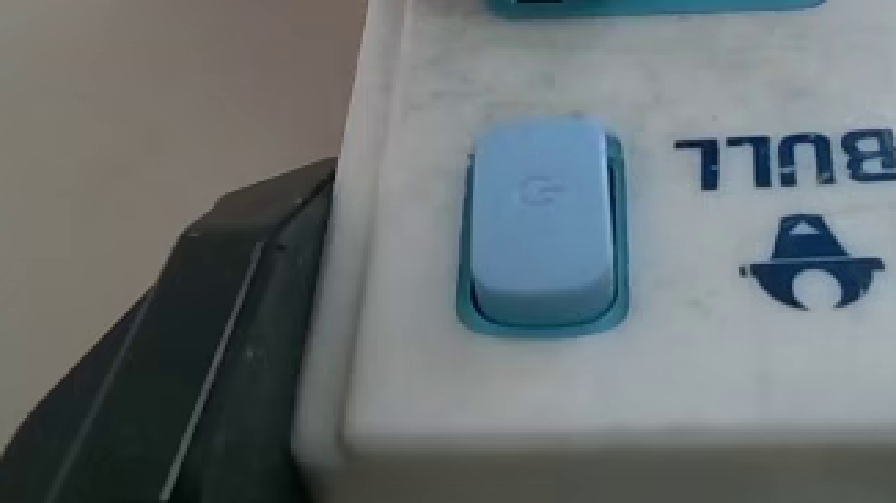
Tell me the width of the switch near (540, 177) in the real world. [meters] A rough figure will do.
My estimate is 0.01 m.
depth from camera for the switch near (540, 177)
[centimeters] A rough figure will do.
Estimated at 9 cm.
